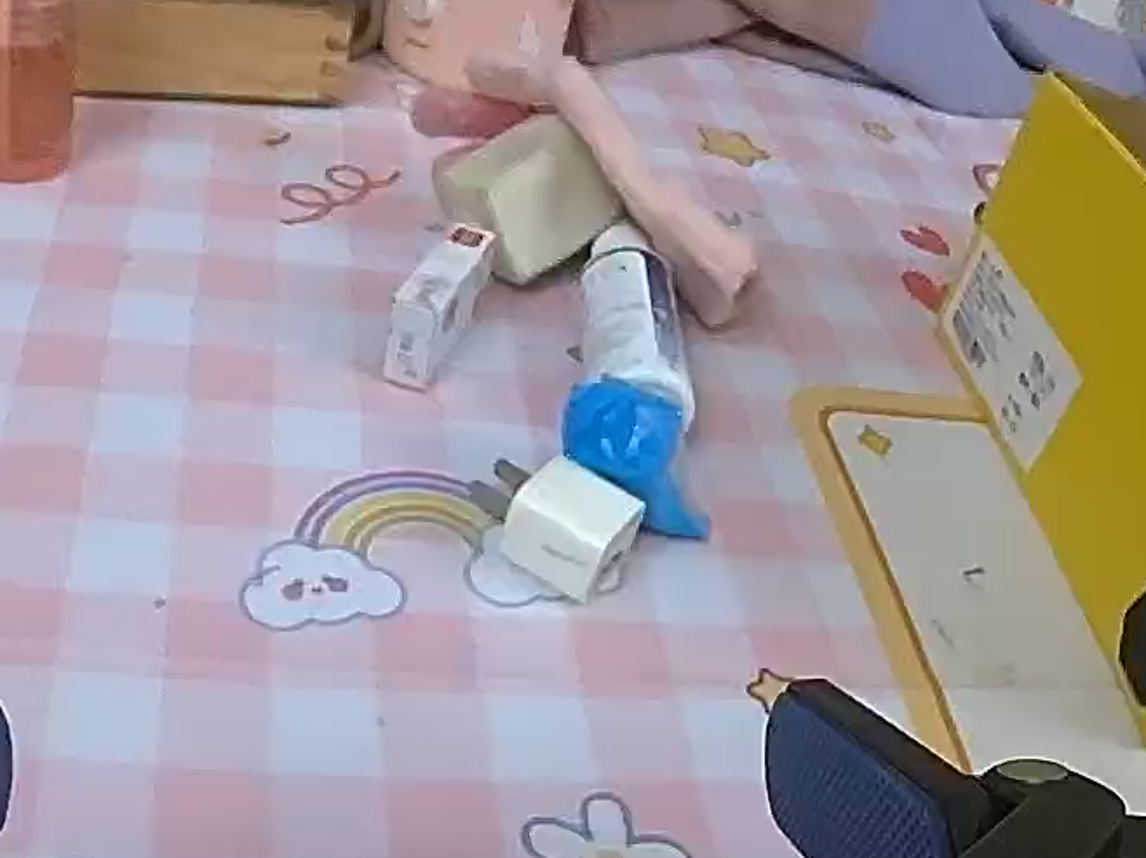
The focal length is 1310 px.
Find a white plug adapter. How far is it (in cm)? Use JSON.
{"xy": [573, 528], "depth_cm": 34.2}
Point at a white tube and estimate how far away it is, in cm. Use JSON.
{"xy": [634, 310], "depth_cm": 41.3}
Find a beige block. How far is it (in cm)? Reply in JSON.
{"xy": [530, 197], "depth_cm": 44.9}
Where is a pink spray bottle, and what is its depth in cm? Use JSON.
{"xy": [20, 6], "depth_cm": 42.7}
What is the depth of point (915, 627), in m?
0.365
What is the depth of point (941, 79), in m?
0.690
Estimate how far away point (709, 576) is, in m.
0.369
